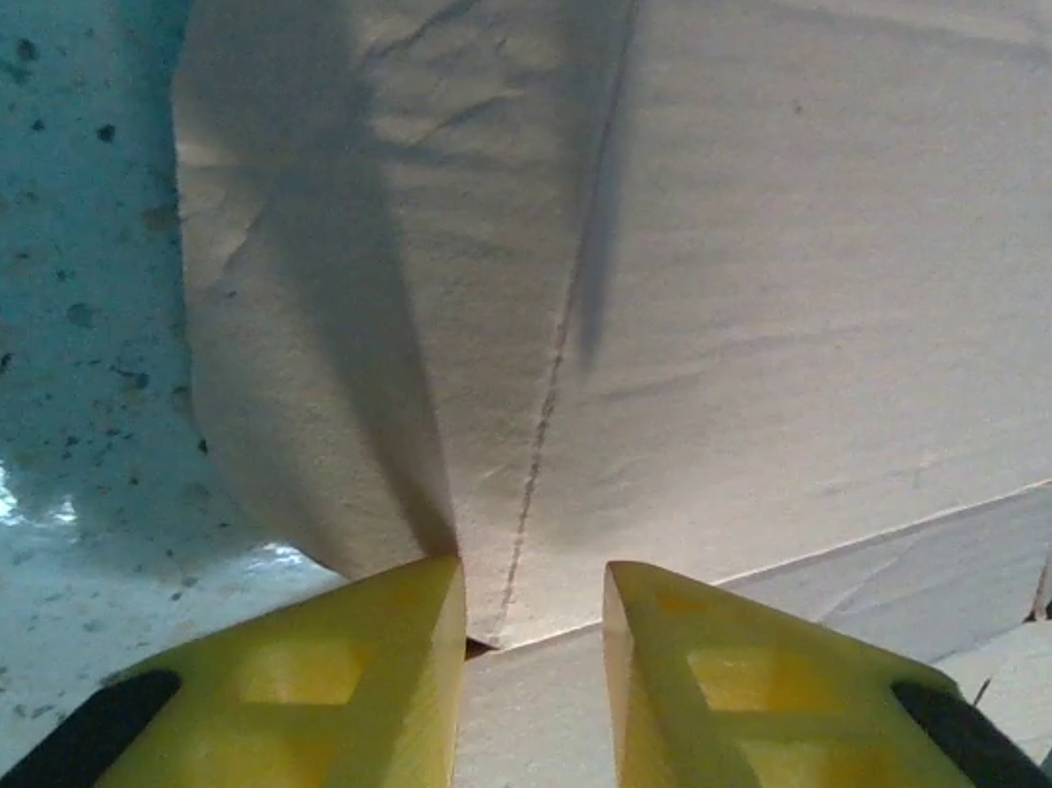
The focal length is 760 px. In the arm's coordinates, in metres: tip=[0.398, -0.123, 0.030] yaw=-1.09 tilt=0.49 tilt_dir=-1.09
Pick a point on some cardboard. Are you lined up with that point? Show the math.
Cardboard: pixel (676, 218)
Spot straight below the gripper: (500, 550)
Offset right in the picture ~ 0.021 m
Offset up in the picture ~ 0.044 m
Picture right, in the arm's axes = (cos(yaw), sin(yaw)) = (cos(-1.09), sin(-1.09)) = (0.462, -0.887)
Picture up, in the arm's axes = (-sin(yaw), cos(yaw)) = (0.887, 0.462)
Move = offset right * picture right + offset up * picture up = 0.021 * (0.462, -0.887) + 0.044 * (0.887, 0.462) = (0.049, 0.002) m
New position = tip + move = (0.398, -0.123) + (0.049, 0.002) = (0.447, -0.121) m
Distance to move = sqrt(0.049**2 + 0.002**2) = 0.049 m
Lined up (within 0.02 m)? 0.049 >= 0.02, so no
